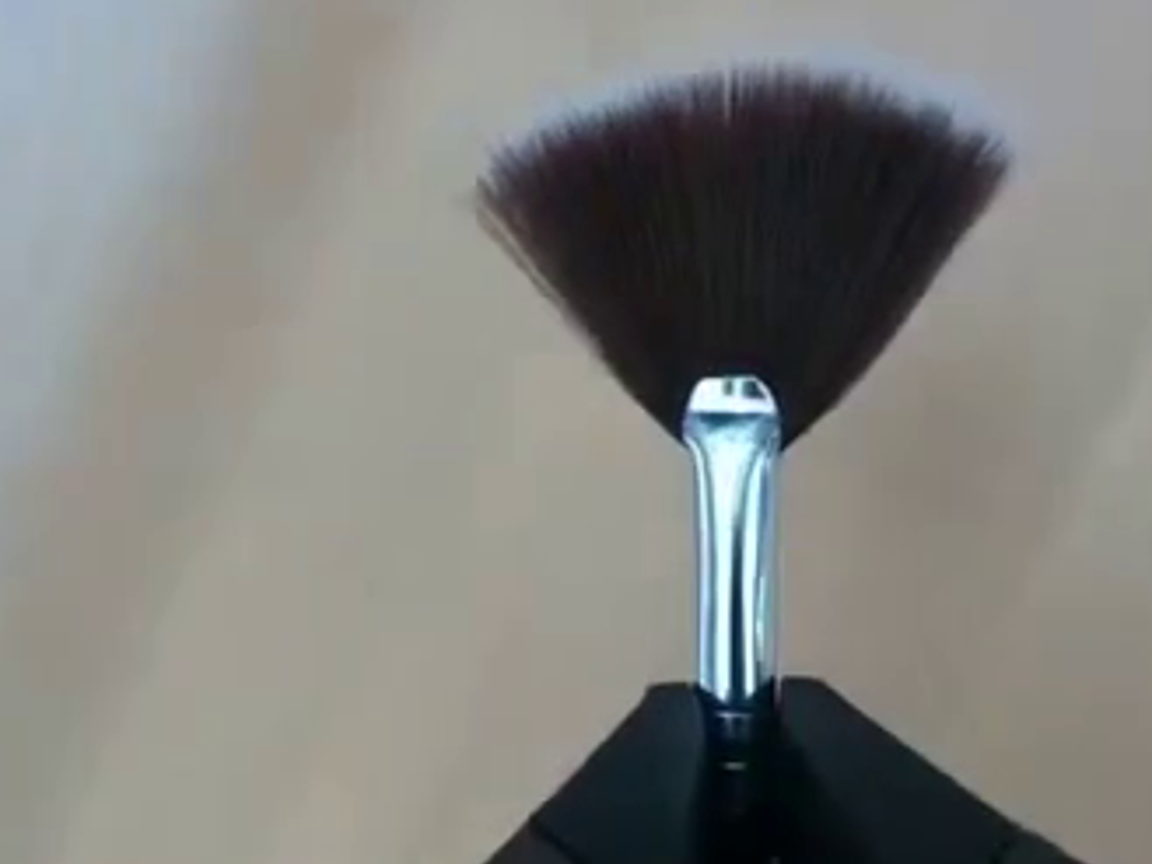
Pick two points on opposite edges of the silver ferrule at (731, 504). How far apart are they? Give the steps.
Actual size: about 2.8 cm
Opposite edges: (731, 379), (731, 708)
Apparent size = 708 - 379 = 329 px
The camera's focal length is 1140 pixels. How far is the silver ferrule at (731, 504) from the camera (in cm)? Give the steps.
Distance = focal length * actual size / apparent size = 1140 * 2.8 / 329 = 9.7 cm
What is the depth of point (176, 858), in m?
0.196
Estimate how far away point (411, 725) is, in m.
0.182
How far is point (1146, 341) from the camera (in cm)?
14.9
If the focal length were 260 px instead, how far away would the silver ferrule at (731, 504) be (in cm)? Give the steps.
Distance = focal length * actual size / apparent size = 260 * 2.8 / 329 = 2.2 cm
